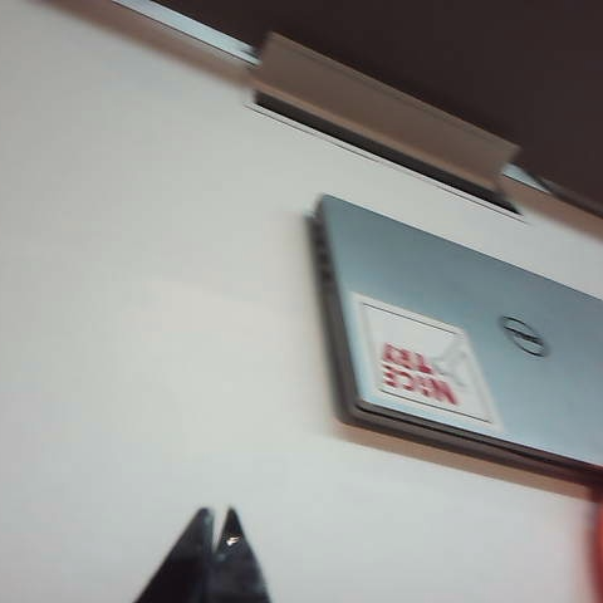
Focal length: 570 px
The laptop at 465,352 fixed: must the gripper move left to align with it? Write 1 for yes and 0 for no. 0
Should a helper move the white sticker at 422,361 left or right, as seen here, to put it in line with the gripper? left
